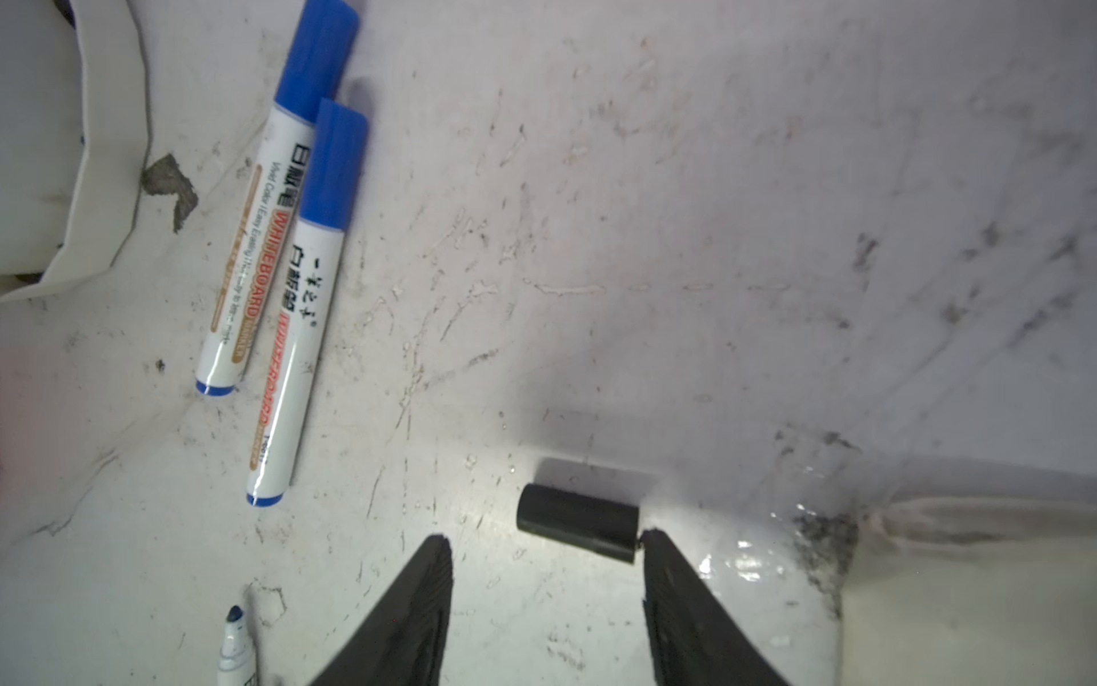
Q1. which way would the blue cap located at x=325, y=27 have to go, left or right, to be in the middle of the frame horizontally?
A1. right

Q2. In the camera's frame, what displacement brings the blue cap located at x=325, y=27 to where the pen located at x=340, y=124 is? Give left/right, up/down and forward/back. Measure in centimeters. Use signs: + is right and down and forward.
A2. (+0.3, +2.6, +0.2)

